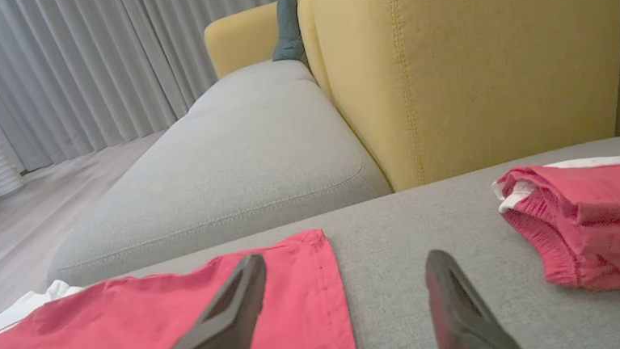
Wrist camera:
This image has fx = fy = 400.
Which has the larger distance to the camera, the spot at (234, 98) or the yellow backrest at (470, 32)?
spot at (234, 98)
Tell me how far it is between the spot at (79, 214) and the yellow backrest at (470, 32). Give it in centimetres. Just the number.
218.8
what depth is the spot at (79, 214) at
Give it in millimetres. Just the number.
2131
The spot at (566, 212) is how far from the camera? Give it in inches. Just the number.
7.8
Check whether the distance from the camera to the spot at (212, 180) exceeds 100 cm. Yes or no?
no
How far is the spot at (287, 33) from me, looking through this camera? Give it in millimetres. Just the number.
2421
